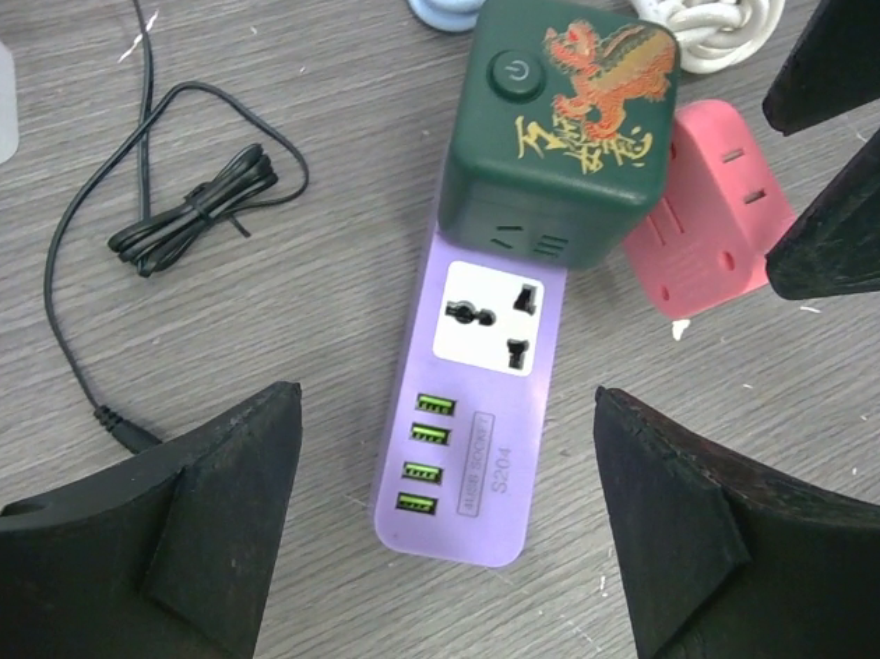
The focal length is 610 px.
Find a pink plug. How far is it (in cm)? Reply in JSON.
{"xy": [701, 242], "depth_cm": 17.5}
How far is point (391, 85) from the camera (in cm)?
24.4
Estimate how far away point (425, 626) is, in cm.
20.8
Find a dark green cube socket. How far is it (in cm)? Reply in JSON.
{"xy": [566, 109], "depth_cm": 15.3}
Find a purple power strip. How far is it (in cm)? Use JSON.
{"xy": [458, 458], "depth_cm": 19.1}
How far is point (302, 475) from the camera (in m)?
0.210
